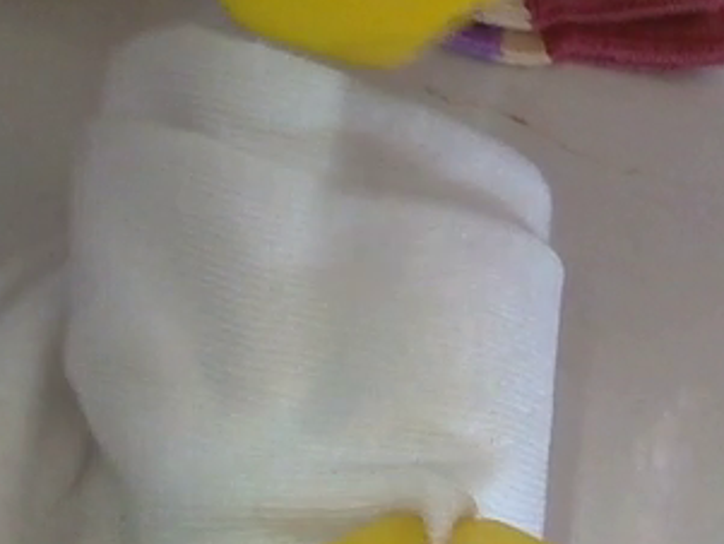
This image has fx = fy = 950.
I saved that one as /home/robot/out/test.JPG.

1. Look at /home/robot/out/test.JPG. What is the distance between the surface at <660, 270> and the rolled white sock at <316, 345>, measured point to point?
The straight-line distance between the surface at <660, 270> and the rolled white sock at <316, 345> is 9cm.
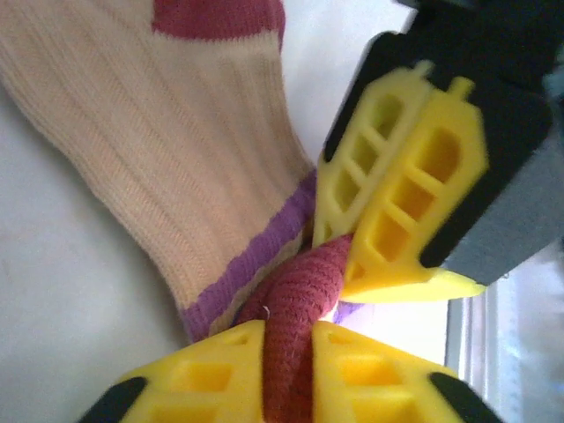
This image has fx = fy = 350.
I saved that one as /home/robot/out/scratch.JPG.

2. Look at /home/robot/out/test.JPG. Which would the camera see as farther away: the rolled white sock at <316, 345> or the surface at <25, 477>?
When the rolled white sock at <316, 345> and the surface at <25, 477> are compared by camera distance, the farther is the surface at <25, 477>.
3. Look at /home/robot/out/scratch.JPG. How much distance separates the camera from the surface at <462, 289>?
The depth of the surface at <462, 289> is 9cm.
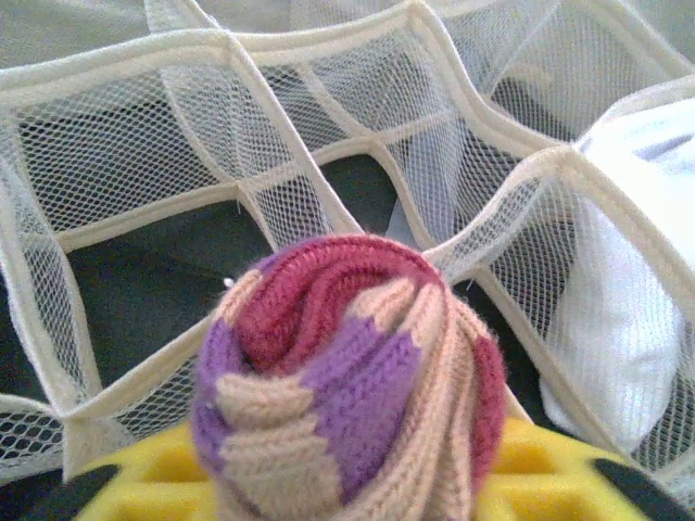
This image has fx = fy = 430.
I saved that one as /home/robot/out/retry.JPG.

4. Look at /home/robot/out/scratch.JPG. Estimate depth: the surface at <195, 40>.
The camera sees the surface at <195, 40> at a depth of 12cm.
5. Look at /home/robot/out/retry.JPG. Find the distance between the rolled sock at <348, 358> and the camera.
The camera sees the rolled sock at <348, 358> at a depth of 6cm.
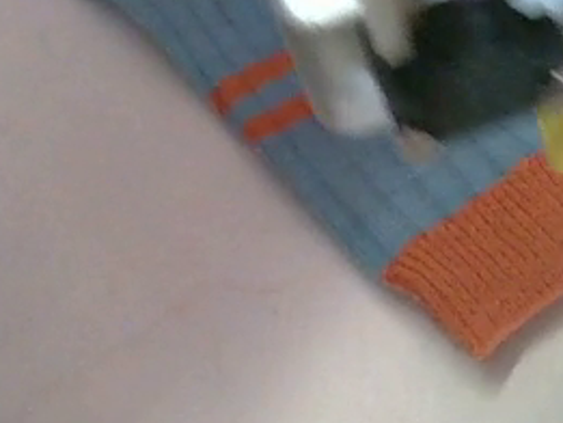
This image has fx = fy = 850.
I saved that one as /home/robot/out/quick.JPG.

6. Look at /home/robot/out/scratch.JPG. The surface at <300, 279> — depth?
The camera's distance to the surface at <300, 279> comes out to 9cm.
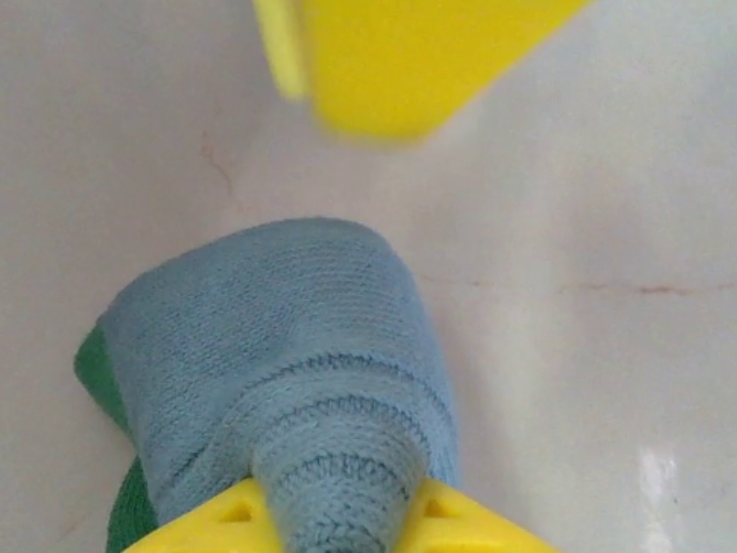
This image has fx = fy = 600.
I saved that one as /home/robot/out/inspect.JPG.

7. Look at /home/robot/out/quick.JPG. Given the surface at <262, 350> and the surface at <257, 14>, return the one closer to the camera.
Of the surface at <262, 350> and the surface at <257, 14>, the shallower in depth is the surface at <262, 350>.
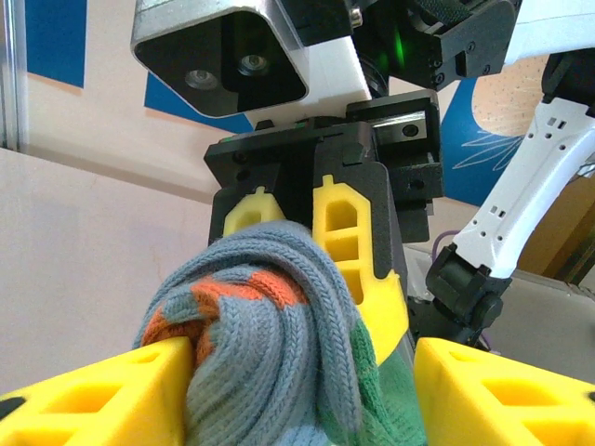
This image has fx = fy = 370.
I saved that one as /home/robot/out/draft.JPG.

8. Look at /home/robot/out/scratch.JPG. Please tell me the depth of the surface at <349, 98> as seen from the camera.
The distance between the lens and the surface at <349, 98> is 10cm.
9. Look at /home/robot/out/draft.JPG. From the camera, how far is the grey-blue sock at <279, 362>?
The grey-blue sock at <279, 362> lies at roughly 8cm from the camera.
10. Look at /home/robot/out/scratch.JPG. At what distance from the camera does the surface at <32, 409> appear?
The range from the camera to the surface at <32, 409> is 7cm.
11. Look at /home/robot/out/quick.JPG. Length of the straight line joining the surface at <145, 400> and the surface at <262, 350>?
In the real scene, the surface at <145, 400> and the surface at <262, 350> are separated by 4cm, point to point.
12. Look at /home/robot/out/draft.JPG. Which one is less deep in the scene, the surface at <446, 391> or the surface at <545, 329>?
When the surface at <446, 391> and the surface at <545, 329> are compared by distance to the camera, the closer is the surface at <446, 391>.
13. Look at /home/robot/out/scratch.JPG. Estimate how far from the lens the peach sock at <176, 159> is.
Along the camera's viewing axis, the peach sock at <176, 159> is 11cm out.
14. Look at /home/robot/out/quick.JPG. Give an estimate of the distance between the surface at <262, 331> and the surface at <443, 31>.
The Euclidean distance from the surface at <262, 331> to the surface at <443, 31> measures 16cm.
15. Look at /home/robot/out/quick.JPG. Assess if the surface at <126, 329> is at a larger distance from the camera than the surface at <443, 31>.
Yes
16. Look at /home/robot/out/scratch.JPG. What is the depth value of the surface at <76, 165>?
Judging by eye, the surface at <76, 165> is 9cm from the camera.
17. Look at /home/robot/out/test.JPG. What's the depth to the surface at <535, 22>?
Judging by eye, the surface at <535, 22> is 17cm from the camera.
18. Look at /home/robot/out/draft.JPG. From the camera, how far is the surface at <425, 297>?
The estimated depth of the surface at <425, 297> from the camera is 62cm.
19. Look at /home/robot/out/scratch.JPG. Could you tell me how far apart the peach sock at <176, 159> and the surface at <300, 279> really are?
The estimated distance from the surface at <300, 279> to the peach sock at <176, 159> is 5cm.
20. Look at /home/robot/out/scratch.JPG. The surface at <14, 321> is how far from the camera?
The range from the camera to the surface at <14, 321> is 7cm.
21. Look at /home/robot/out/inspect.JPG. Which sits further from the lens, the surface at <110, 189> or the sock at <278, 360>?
Of the sock at <278, 360> and the surface at <110, 189>, the one farther from the camera is the surface at <110, 189>.
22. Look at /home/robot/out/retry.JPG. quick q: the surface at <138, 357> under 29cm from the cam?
Yes
